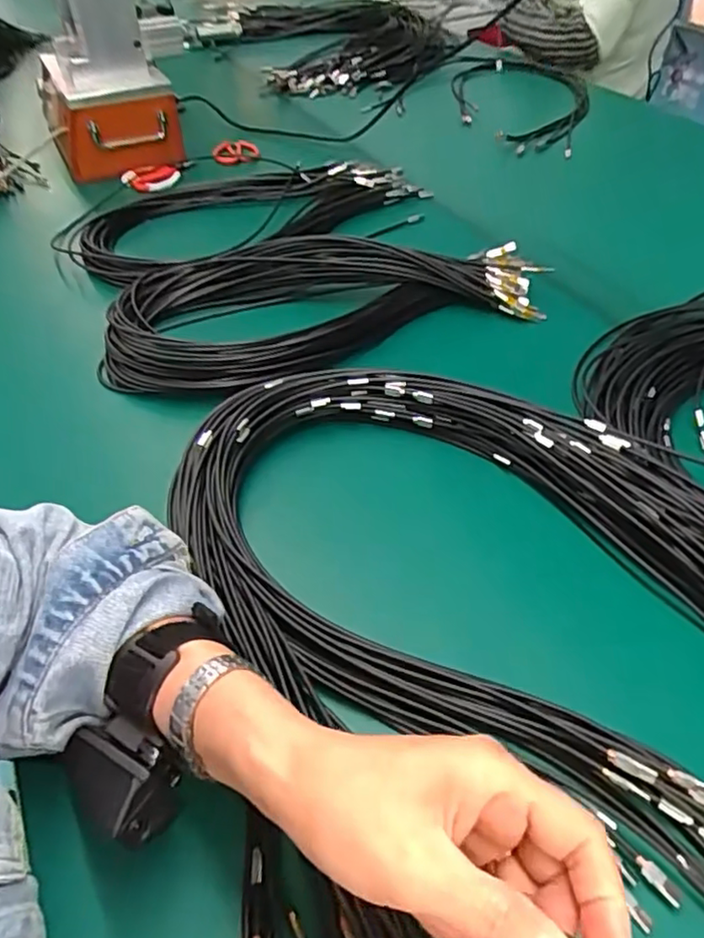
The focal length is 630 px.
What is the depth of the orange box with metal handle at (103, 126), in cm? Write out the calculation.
Edges: (49, 130), (181, 130)
Actual size ≈ 20.5 cm
Size in pixels = 181 - 49 = 132 px
Distance = focal length * actual size / size in pixels = 630 * 20.5 / 132 = 97.8 cm
